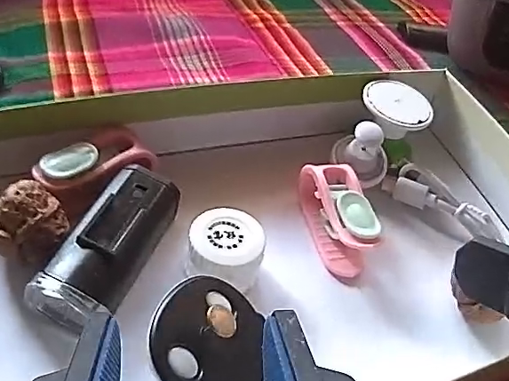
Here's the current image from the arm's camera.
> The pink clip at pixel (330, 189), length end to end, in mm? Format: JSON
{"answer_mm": 45}
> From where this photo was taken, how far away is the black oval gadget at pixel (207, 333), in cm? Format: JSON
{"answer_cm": 15.4}
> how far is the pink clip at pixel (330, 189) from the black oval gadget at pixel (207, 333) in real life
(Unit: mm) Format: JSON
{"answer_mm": 87}
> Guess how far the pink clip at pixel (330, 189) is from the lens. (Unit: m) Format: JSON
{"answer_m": 0.212}
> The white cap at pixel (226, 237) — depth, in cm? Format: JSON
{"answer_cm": 18.9}
